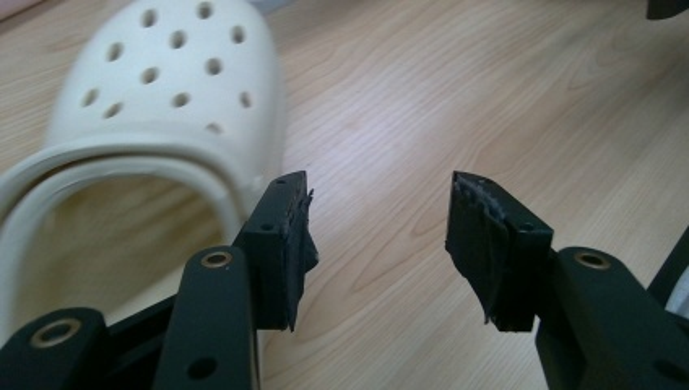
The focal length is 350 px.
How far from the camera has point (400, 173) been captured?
221mm

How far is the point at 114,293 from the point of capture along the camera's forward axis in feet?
0.551

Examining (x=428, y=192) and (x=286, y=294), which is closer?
(x=286, y=294)

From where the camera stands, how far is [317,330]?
0.179 m

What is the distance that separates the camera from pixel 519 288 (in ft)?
0.252

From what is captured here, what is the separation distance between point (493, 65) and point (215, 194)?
237 mm

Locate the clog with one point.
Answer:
(153, 104)

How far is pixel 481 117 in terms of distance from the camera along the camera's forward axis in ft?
0.816

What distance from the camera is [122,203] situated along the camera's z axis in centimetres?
18.4

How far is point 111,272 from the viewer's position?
0.561 ft

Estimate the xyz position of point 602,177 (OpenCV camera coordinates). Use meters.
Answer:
(0.186, -0.012, 0.250)

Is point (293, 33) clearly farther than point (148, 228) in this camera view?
Yes

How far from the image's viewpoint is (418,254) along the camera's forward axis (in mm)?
204

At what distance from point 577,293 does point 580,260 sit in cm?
1.0

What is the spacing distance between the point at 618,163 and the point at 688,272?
8.2cm

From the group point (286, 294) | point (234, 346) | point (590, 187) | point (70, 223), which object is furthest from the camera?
point (590, 187)

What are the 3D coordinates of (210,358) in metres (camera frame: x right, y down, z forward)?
(-0.019, 0.023, 0.050)

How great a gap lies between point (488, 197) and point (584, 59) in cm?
28.9
